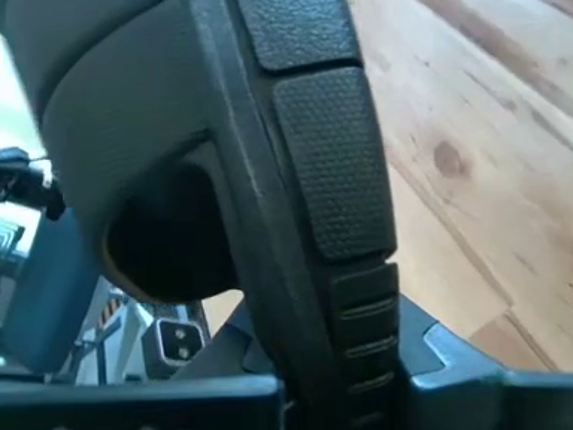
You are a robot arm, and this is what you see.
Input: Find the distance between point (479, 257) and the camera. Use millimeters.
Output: 287 mm
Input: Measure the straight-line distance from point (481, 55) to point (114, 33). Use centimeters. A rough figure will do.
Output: 32 cm
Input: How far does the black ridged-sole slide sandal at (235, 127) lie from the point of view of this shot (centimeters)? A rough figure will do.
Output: 6 cm
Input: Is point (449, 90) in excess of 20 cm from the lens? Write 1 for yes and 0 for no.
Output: 1
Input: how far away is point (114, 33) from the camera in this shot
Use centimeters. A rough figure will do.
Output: 7 cm
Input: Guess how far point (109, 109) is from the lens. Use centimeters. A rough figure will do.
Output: 7 cm
